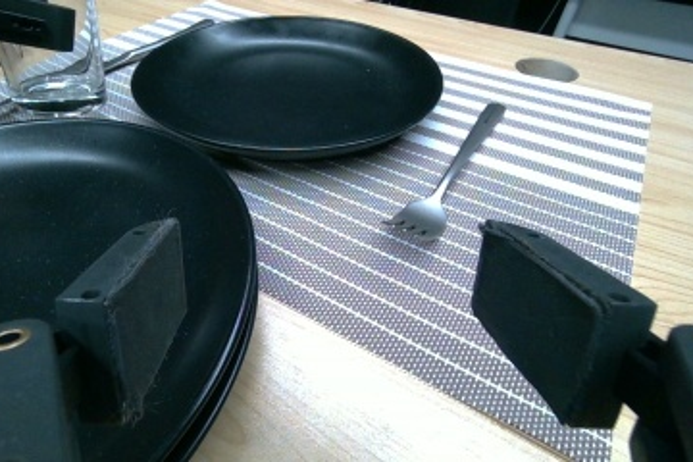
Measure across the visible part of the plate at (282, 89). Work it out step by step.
Actual size: about 20.2 cm
Opposite edges: (131, 88), (441, 88)
Size in the image = 441 - 131 = 310 px
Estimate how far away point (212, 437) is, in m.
0.144
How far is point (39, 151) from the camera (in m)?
0.220
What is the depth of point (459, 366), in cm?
16.2
